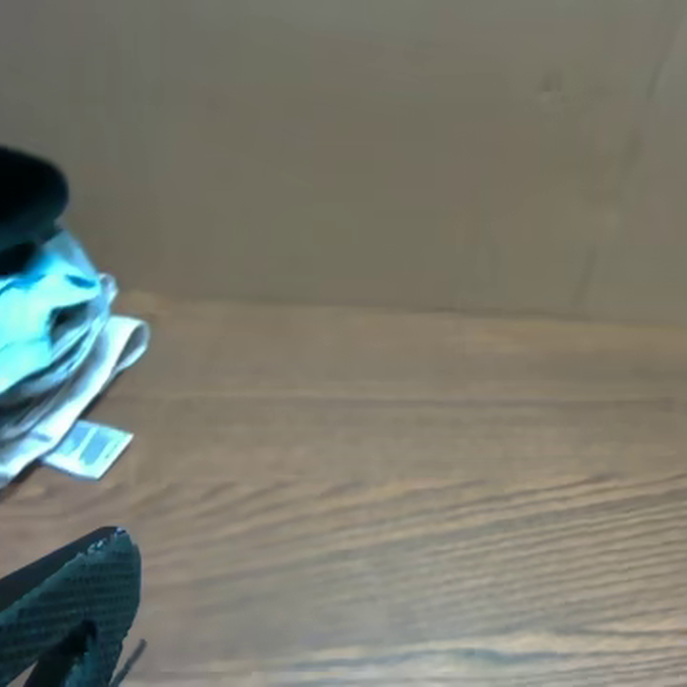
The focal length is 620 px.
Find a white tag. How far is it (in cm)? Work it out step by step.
Pixel: (88, 449)
Opposite edges: (69, 472), (106, 426)
Apparent size = √((106 − 69)² + (472 − 426)²) = 59 px
Real size ≈ 3.6 cm
Distance from the camera = focal length × real size / apparent size = 620 × 3.6 / 59 = 37.8 cm
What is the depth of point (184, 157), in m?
0.508
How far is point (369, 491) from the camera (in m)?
0.398
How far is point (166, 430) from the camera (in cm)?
41.2
